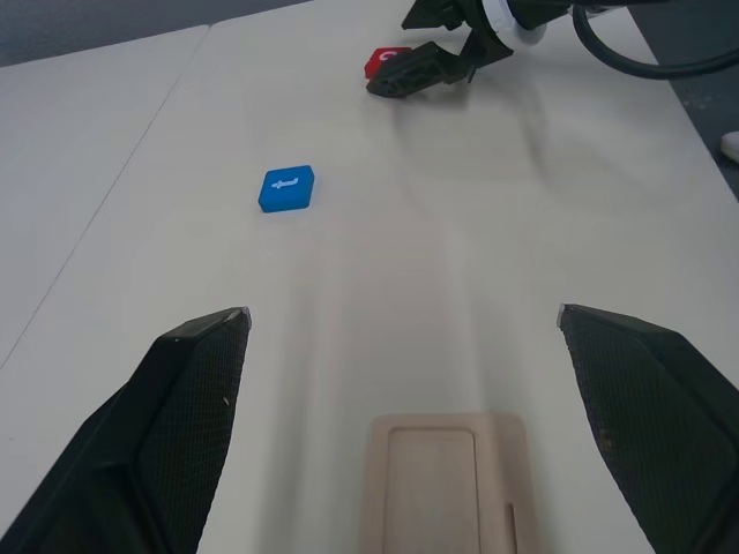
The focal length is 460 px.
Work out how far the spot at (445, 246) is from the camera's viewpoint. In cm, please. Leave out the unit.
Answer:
23.6
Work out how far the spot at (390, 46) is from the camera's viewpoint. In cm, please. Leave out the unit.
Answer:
37.3
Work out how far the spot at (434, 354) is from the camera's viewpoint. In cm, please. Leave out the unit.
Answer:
20.0
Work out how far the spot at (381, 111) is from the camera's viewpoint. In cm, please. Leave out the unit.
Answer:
32.0
